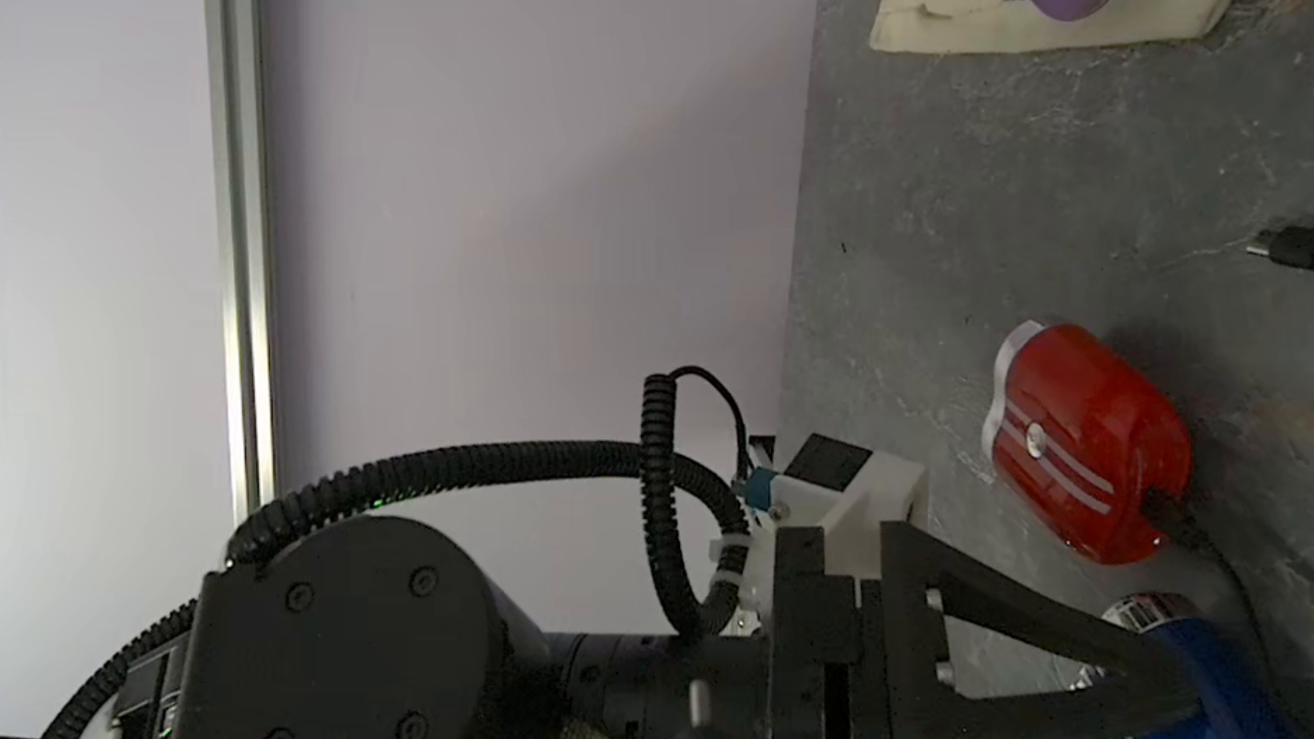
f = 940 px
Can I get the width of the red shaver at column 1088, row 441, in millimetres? Something like 61 millimetres.
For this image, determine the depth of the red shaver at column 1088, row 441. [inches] About 10.7 inches from the camera.
